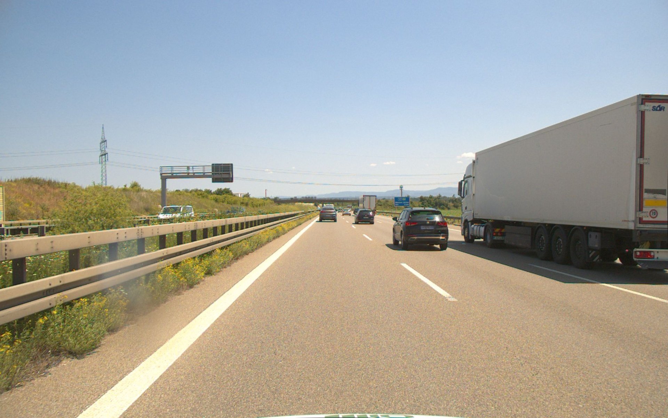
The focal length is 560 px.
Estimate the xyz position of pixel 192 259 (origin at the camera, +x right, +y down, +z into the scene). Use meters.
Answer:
(-3.11, 1.08, 11.90)

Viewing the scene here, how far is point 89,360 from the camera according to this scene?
5.72m

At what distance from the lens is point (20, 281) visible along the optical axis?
6.01 meters

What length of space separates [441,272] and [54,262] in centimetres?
918

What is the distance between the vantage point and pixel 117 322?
6427 millimetres

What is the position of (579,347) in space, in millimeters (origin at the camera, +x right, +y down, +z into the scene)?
(2796, 1565, 6532)

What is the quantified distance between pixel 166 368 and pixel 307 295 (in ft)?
15.9

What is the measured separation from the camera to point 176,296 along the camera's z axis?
9.58 meters

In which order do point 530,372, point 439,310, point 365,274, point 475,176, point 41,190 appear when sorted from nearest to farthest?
point 530,372 < point 439,310 < point 365,274 < point 475,176 < point 41,190

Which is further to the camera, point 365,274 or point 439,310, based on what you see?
point 365,274

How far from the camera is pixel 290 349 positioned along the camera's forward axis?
20.6 feet

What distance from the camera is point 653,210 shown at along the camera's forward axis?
11.9 m

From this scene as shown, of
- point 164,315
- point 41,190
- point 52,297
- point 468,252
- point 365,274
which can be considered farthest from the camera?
point 41,190

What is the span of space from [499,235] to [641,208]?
34.1 ft

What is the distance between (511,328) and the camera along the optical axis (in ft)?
24.5

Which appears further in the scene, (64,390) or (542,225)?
(542,225)

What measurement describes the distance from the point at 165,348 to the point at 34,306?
1.40 meters

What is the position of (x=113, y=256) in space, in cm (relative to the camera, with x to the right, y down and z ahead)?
(-350, 75, 870)

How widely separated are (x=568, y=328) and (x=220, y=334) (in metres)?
4.63

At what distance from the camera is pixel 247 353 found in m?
6.16

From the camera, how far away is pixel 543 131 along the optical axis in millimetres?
17898

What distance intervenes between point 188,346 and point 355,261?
36.2 ft

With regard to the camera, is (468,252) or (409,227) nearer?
(409,227)
